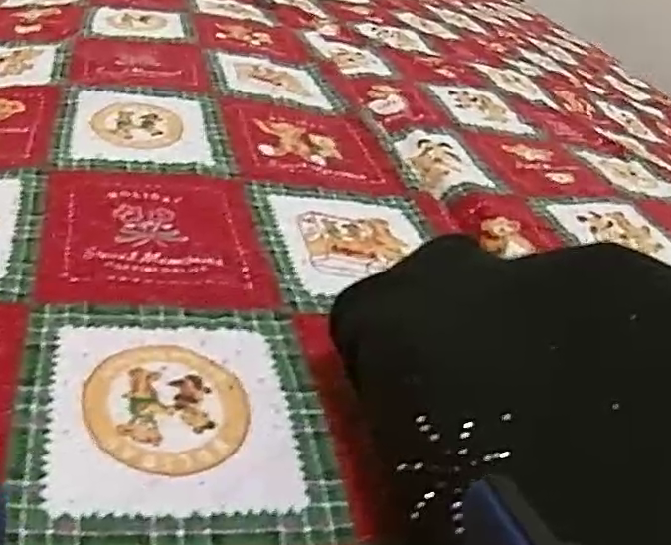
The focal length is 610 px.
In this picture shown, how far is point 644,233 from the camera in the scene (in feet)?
1.076

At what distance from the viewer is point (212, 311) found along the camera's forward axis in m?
0.209

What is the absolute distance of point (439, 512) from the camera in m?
0.136

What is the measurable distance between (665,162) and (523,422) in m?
0.484

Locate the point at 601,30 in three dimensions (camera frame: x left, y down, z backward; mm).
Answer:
(-986, -865, -1930)

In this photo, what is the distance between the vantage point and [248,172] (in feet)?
0.958

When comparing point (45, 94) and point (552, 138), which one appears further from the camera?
point (552, 138)

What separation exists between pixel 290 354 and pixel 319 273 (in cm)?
5.0

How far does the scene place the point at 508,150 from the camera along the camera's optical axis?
401 millimetres

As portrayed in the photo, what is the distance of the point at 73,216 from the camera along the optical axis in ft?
0.756

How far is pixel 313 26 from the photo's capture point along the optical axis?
1.813ft

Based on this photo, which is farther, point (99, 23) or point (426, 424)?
point (99, 23)

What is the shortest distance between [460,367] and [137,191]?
0.163 m

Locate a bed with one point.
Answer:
(148, 108)

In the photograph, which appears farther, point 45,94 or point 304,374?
point 45,94

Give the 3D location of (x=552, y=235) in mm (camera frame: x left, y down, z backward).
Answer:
(-114, -20, -306)

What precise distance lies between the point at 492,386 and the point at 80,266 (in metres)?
0.148

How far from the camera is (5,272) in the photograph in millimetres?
196
